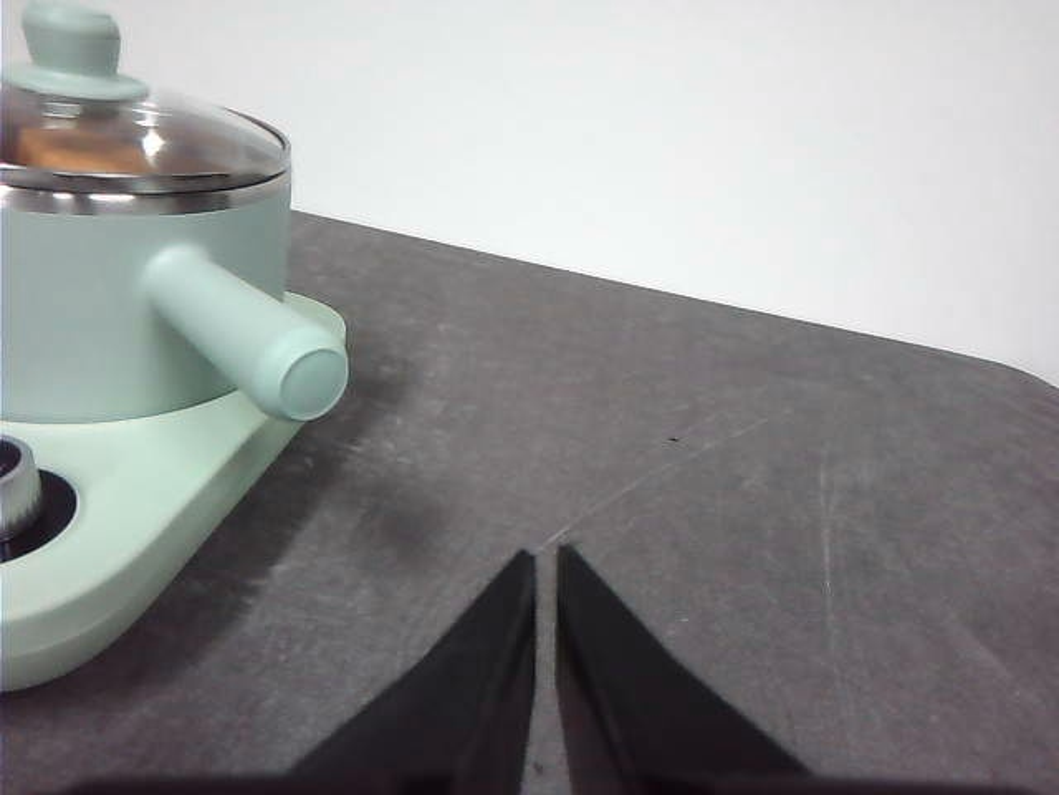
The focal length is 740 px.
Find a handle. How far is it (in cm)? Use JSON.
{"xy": [292, 368], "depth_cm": 22.3}
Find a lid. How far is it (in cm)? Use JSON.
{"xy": [83, 128], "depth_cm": 26.5}
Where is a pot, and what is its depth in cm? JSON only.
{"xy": [144, 199], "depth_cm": 25.3}
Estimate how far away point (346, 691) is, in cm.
26.3
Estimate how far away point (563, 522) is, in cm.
37.1
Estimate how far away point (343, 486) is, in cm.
36.3
